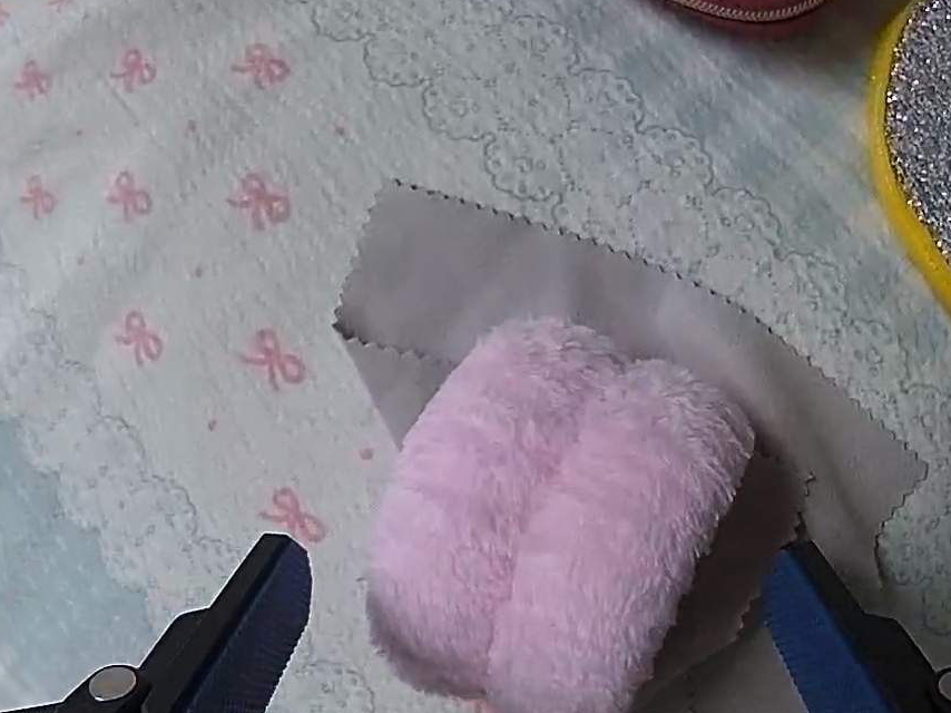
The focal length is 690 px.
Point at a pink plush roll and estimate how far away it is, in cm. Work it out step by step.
Pixel: (561, 490)
Edge pixels: (397, 465), (688, 584)
Apparent size = √((688 − 397)² + (584 − 465)²) = 314 px
Actual size ≈ 4.8 cm
Distance from the camera = focal length × actual size / apparent size = 690 × 4.8 / 314 = 10.5 cm
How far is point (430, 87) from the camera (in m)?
0.148
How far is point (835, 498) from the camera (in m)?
0.138
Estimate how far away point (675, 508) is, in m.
0.097
